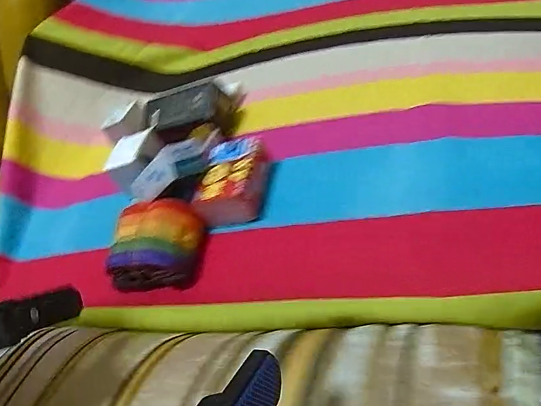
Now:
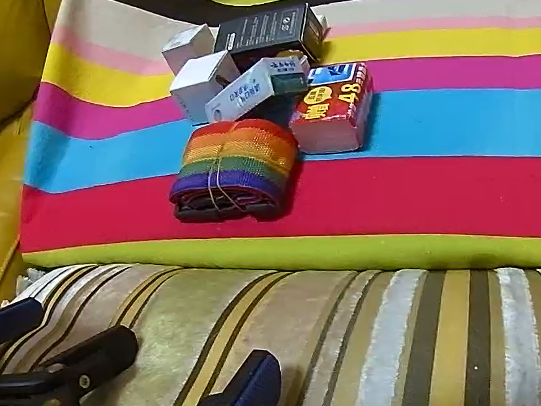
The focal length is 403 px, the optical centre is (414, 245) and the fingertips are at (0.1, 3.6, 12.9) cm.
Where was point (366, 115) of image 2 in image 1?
[263, 185]
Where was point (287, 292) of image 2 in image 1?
[179, 353]
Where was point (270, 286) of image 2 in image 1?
[171, 347]
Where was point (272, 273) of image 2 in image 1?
[178, 336]
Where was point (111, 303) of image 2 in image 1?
[58, 362]
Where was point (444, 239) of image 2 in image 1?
[313, 303]
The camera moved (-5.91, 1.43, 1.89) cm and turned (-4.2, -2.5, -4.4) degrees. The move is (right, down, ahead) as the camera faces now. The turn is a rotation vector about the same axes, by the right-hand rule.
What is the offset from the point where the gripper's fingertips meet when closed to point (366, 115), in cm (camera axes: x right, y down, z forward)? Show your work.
Same point in image 1: (263, 185)
Lens distortion: too large to triangulate
Estimated depth: about 23.7 cm
Right of the camera: about -2.9 cm
Down from the camera: about -8.0 cm
From the fingertips = (right, down, depth) - fingertips = (-2.9, -8.0, 23.7) - (0.1, 3.6, 12.9) = (-3.0, -11.6, 10.8) cm
Between the fingers? no
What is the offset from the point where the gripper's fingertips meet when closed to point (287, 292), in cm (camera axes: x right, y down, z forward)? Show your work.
Same point in image 1: (179, 353)
Lens distortion: too large to triangulate
Estimated depth: about 16.3 cm
Right of the camera: about -5.3 cm
Down from the camera: about 2.0 cm
From the fingertips = (right, down, depth) - fingertips = (-5.3, 2.0, 16.3) - (0.1, 3.6, 12.9) = (-5.4, -1.6, 3.4) cm
Between the fingers? no
